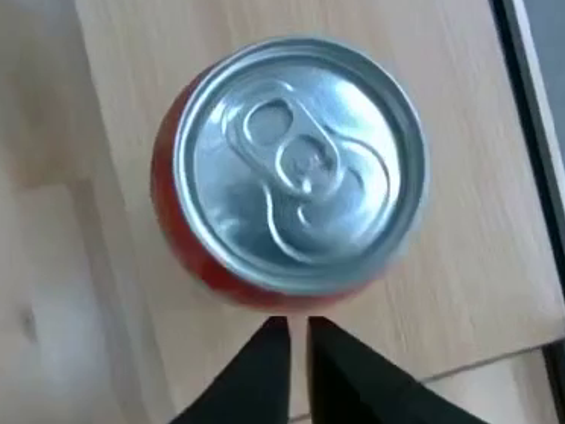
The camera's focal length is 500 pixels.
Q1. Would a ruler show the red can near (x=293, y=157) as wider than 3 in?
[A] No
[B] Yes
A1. A

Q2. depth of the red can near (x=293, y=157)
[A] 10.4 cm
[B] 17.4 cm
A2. A

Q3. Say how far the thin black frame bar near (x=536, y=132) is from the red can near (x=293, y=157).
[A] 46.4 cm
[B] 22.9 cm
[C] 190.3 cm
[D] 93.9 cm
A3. B

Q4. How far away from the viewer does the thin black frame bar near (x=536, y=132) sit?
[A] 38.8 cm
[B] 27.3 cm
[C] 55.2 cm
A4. B

